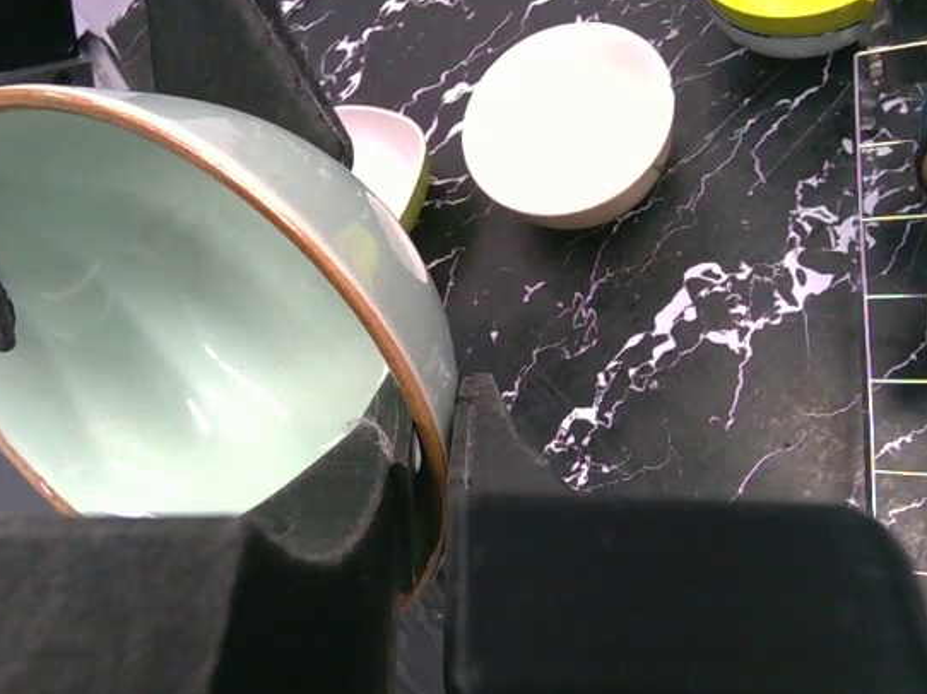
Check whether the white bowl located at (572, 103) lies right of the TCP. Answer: yes
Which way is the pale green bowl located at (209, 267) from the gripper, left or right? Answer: Should be left.
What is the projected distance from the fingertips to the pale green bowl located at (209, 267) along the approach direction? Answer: Estimated 3.0 centimeters.
